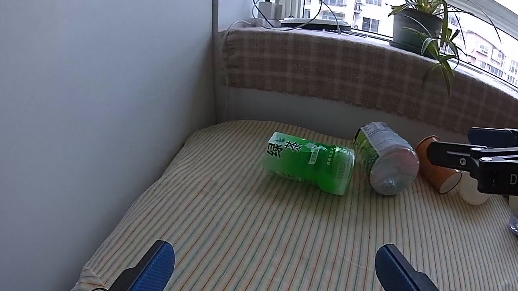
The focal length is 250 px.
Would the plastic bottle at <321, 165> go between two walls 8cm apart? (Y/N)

Y.

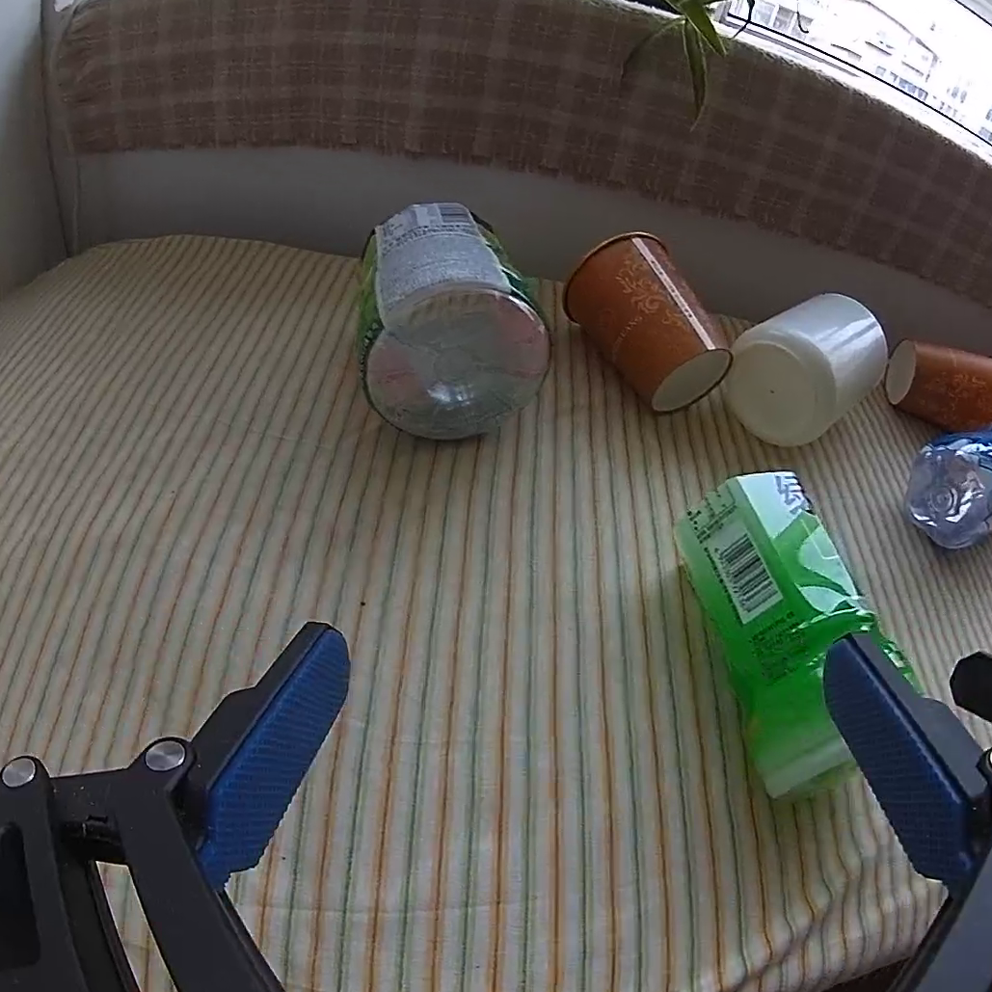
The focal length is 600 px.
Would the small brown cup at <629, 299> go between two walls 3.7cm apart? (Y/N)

N.

